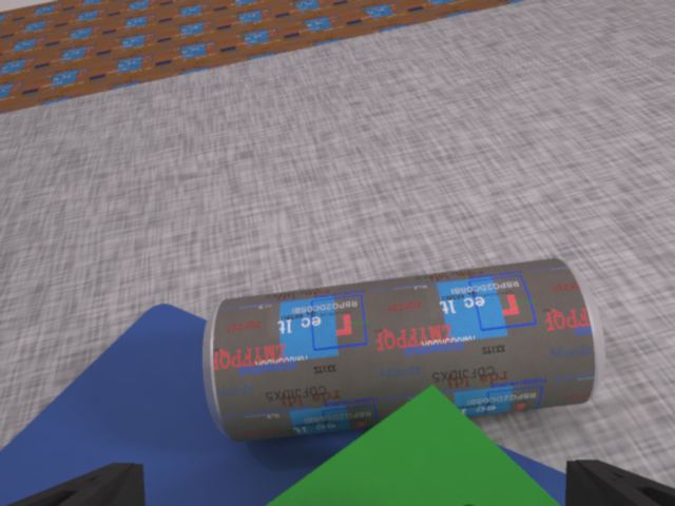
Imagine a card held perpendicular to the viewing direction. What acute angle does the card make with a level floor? 48°.
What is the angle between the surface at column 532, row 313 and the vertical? 67°.
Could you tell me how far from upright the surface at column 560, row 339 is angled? 46°.
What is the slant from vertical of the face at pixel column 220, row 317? 85°.
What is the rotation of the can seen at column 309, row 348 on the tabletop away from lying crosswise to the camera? 3°.
